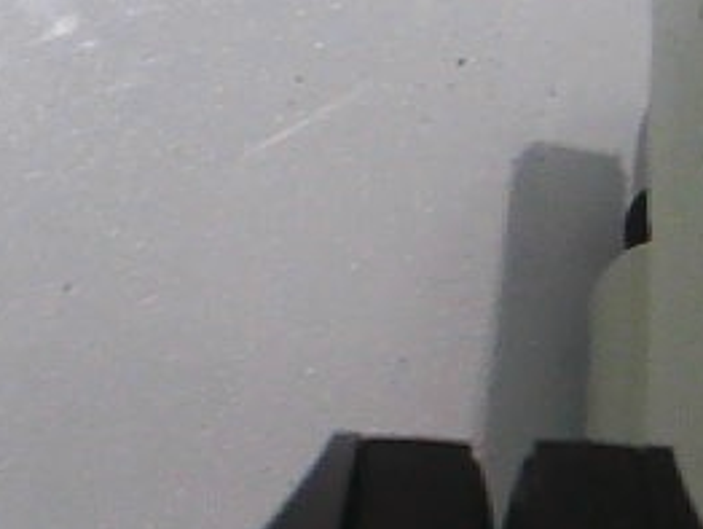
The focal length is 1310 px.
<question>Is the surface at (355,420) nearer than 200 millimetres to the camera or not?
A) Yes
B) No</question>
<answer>B) No</answer>
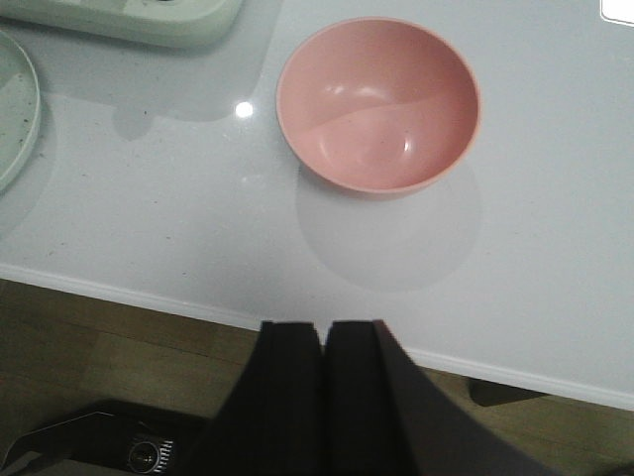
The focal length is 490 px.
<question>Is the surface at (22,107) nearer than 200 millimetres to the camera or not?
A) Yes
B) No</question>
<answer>B) No</answer>
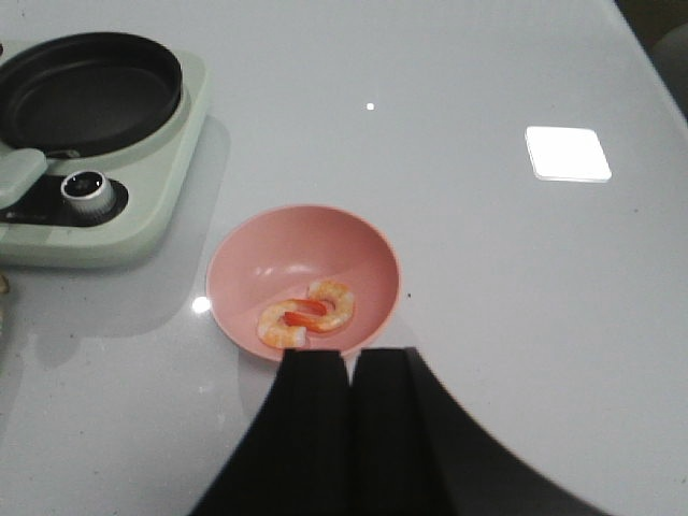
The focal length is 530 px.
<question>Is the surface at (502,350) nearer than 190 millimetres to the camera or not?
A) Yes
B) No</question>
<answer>B) No</answer>
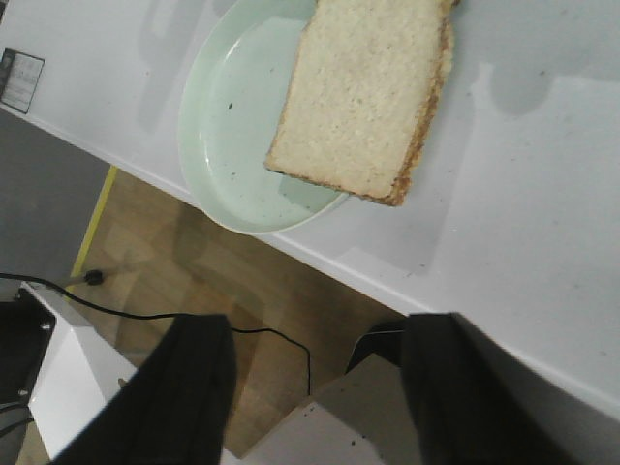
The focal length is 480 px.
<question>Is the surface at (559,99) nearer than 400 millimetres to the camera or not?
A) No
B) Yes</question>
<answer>B) Yes</answer>
